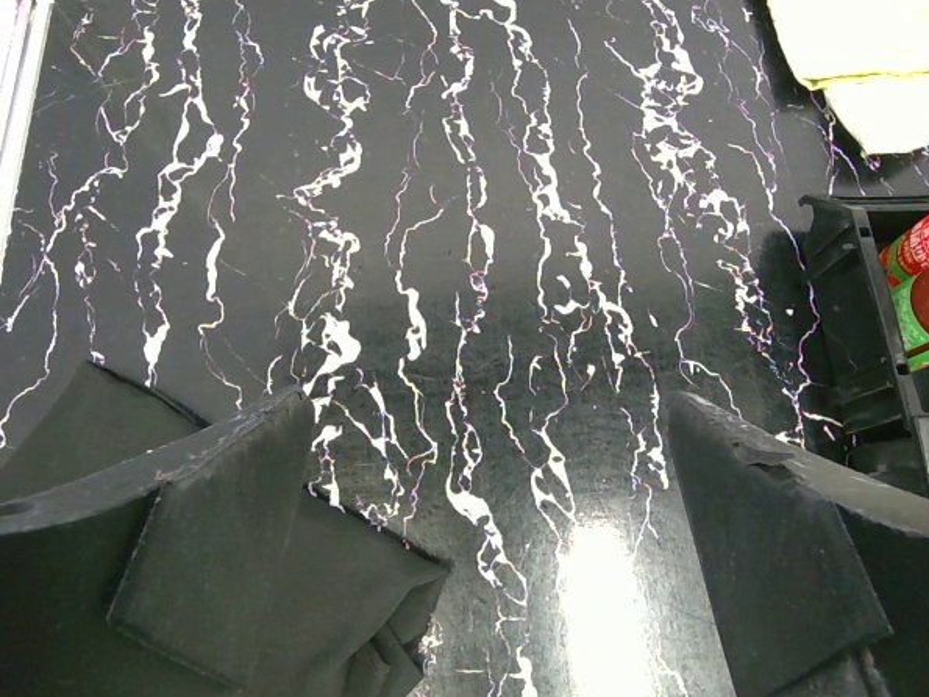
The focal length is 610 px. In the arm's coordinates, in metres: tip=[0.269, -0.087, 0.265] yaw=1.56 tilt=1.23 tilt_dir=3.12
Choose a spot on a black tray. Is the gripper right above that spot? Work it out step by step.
Black tray: pixel (914, 427)
Spot straight below the gripper: (477, 501)
Gap right in the image ≈ 0.238 m
Gap up in the image ≈ 0.035 m
Image right, in the arm's axes = (cos(yaw), sin(yaw)) = (cos(1.56), sin(1.56)) = (0.011, 1.000)
Image up, in the arm's axes = (-sin(yaw), cos(yaw)) = (-1.000, 0.011)
Move = gap right * image right + gap up * image up = 0.238 * (0.011, 1.000) + 0.035 * (-1.000, 0.011) = (-0.032, 0.238) m
Target = tip + move = (0.269, -0.087) + (-0.032, 0.238) = (0.237, 0.151) m
Length of the move = sqrt((-0.032)^2 + 0.238^2) = 0.240 m
Lined up (within 0.02 m)? 0.240 >= 0.02, so no
